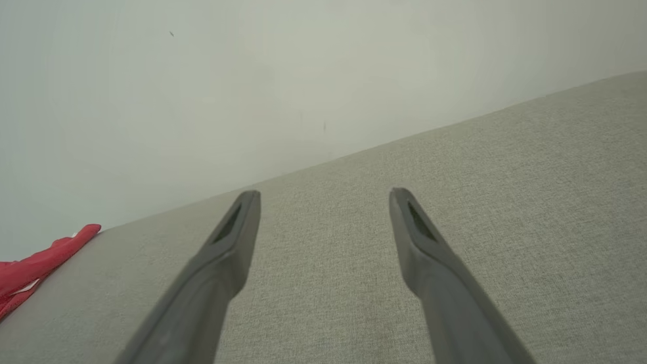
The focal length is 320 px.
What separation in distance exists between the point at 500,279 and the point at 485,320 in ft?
0.562

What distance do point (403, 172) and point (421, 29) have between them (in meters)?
0.291

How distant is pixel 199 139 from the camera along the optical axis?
661mm

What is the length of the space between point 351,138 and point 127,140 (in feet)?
1.534

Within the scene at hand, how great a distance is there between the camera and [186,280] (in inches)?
3.01

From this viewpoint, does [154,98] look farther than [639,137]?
Yes

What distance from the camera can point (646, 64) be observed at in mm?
491

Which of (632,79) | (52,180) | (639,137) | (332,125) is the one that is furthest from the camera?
(52,180)

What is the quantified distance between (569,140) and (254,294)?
33.0 centimetres

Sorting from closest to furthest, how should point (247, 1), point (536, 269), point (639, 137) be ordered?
point (536, 269) < point (639, 137) < point (247, 1)

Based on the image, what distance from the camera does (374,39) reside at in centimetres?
53.3

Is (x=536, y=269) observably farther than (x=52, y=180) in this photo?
No

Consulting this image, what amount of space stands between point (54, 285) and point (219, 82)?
0.411 m

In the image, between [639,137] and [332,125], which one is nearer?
[639,137]

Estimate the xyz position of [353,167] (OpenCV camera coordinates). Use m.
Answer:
(0.039, -0.020, 0.419)

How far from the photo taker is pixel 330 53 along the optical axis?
55.3 centimetres

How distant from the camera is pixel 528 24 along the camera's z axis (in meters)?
0.493

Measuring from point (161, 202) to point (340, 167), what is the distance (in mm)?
513

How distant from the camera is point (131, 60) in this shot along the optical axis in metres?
0.601

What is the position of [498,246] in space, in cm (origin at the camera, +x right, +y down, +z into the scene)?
(12.8, 4.7, 22.9)

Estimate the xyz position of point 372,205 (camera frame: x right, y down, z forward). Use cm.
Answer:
(5.0, 2.4, 32.3)

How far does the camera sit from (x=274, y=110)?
2.011ft

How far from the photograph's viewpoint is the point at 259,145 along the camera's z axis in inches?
25.70
